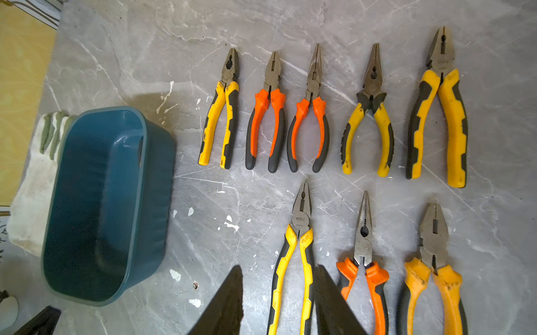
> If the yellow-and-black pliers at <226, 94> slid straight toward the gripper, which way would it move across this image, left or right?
Right
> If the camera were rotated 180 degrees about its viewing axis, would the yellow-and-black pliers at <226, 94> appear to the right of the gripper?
Yes
